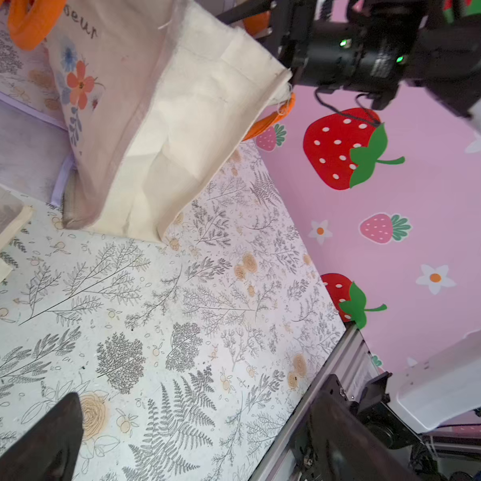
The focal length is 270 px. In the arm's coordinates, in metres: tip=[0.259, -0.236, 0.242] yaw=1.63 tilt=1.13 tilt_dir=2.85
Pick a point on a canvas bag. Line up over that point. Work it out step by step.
Canvas bag: pixel (179, 124)
Where the gripper would land: (57, 416)
Offset right in the image ≈ 0.016 m
Offset up in the image ≈ 0.220 m
Image right, in the arm's axes = (cos(yaw), sin(yaw)) = (cos(1.63), sin(1.63)) = (-0.059, 0.998)
Image up, in the arm's axes = (-sin(yaw), cos(yaw)) = (-0.998, -0.059)
Move = offset right * image right + offset up * image up = 0.016 * (-0.059, 0.998) + 0.220 * (-0.998, -0.059) = (-0.221, 0.003) m
New position = tip + move = (0.259, -0.236) + (-0.221, 0.003) = (0.038, -0.233) m
Distance to move = sqrt((-0.221)^2 + 0.003^2) = 0.221 m
Lined up already (within 0.02 m)? 0.221 >= 0.02, so no
